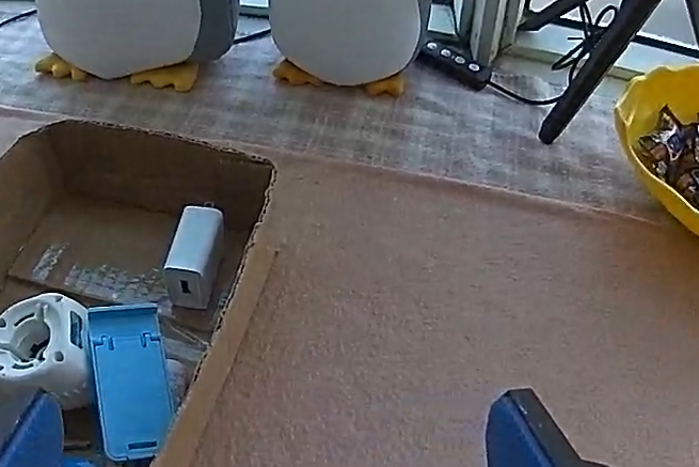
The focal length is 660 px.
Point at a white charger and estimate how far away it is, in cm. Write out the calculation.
Position in the image: (189, 270)
Endpoints: (182, 307), (203, 205)
Size in the image = √((203 − 182)² + (307 − 205)²) = 104 px
Real size ≈ 5.9 cm
Distance = focal length × real size ÷ size in the image = 660 × 5.9 ÷ 104 = 37.4 cm
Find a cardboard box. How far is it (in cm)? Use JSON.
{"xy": [76, 213], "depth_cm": 43.3}
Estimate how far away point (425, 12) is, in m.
0.482
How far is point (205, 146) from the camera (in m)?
0.383
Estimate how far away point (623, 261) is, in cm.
39.2
